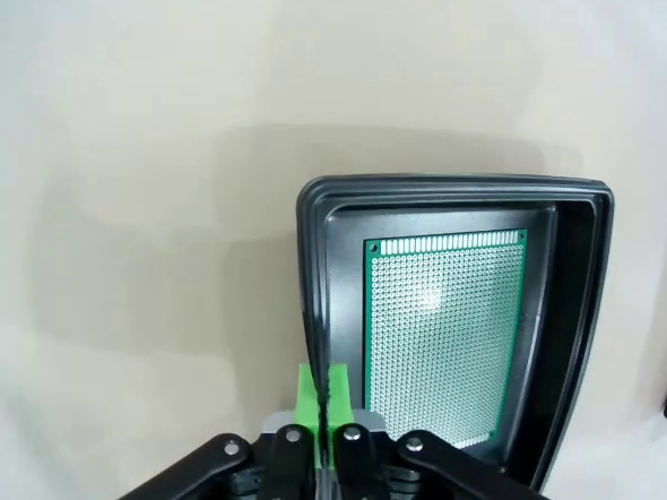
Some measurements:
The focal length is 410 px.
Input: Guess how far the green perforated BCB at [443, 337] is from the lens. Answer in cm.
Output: 16.7
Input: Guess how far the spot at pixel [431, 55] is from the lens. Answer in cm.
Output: 15.7
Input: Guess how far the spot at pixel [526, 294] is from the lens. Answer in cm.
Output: 17.1
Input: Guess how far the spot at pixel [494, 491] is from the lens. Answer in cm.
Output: 8.2
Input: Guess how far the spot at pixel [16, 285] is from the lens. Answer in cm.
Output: 14.6
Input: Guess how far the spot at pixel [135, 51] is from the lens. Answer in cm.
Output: 13.6
